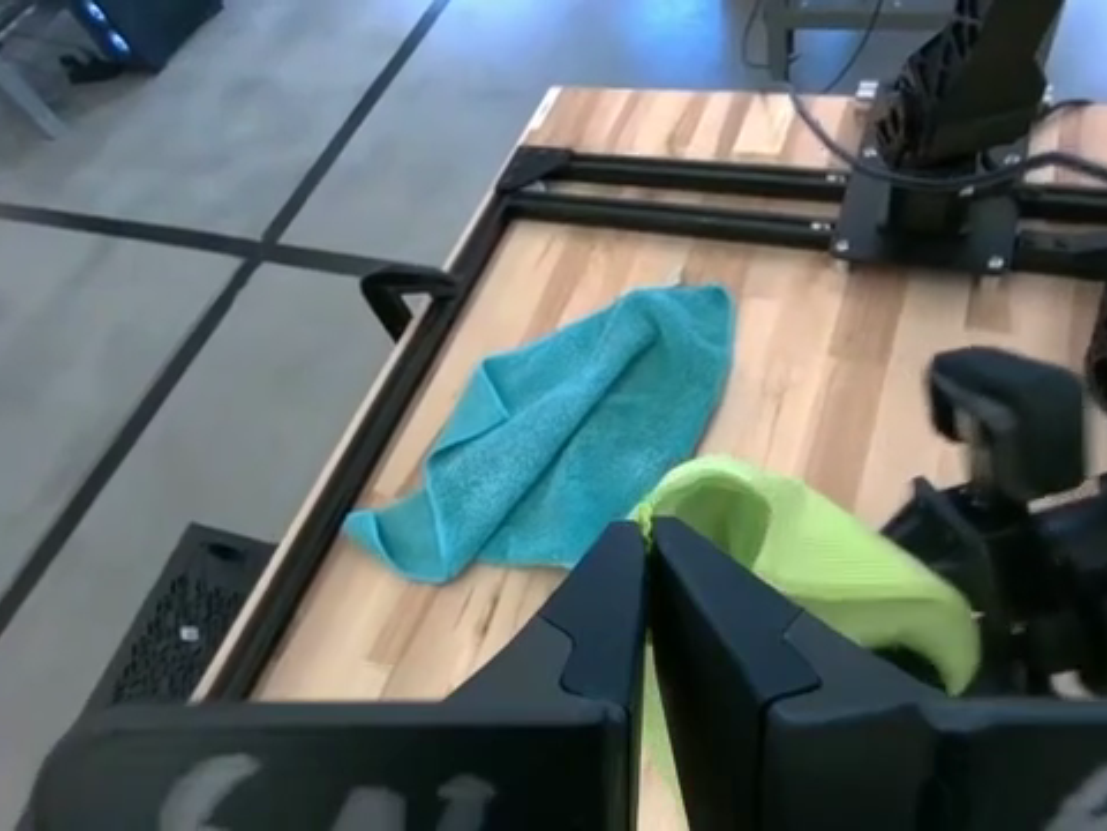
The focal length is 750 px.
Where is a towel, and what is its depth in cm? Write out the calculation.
Position in the image: (582, 414)
Endpoints: (408, 576), (715, 287)
Size in pixels = √((715 − 408)² + (576 − 287)²) = 422 px
True size ≈ 32.7 cm
Distance = focal length × true size / size in pixels = 750 × 32.7 / 422 = 58.1 cm
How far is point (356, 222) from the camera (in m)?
2.179
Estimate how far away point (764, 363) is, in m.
0.566
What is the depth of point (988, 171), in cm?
49.1
